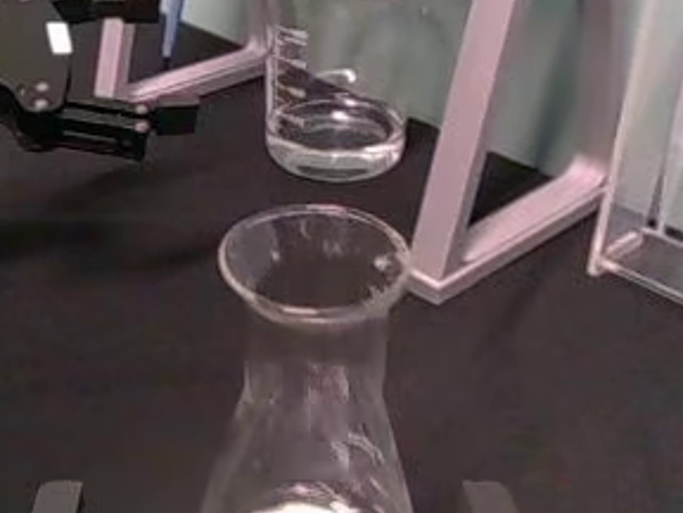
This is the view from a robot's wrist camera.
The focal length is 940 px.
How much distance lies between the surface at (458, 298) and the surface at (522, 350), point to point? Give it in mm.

About 46 mm

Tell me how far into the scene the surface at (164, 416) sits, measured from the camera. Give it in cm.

About 37.9 cm

